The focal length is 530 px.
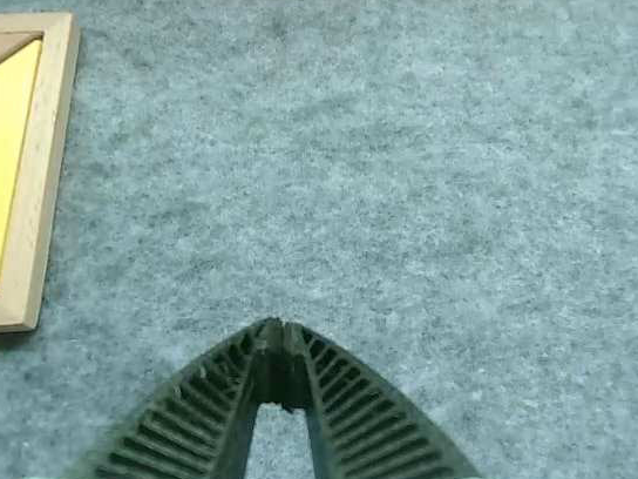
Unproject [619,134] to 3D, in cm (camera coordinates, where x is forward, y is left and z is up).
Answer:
(19.5, -11.1, 3.9)

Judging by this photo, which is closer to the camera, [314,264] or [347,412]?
[347,412]

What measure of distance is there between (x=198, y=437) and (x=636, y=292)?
0.15 meters

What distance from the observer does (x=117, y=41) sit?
8.15 inches

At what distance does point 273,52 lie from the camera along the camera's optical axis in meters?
0.21

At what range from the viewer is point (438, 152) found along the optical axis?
19.0 centimetres

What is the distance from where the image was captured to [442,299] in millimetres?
169

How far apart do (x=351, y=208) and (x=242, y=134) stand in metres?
0.05

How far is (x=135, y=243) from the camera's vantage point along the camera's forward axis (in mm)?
173

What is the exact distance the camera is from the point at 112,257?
0.17 metres

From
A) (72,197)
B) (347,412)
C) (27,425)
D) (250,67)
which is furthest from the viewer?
(250,67)

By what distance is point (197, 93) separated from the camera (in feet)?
0.65

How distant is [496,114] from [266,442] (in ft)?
0.46

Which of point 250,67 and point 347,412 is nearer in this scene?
point 347,412

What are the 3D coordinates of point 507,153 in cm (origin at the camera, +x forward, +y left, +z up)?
(19.1, -6.8, 3.1)

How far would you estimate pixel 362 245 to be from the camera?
0.575ft

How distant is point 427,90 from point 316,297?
92mm

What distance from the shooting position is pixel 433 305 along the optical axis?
0.17 meters

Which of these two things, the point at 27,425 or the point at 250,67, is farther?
the point at 250,67

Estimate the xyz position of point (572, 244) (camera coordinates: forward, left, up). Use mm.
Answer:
(177, -85, -2)

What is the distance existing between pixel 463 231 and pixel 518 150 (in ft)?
0.13

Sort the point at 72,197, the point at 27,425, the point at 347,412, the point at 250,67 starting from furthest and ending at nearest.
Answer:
1. the point at 250,67
2. the point at 72,197
3. the point at 27,425
4. the point at 347,412

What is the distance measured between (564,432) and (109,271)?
0.479 ft
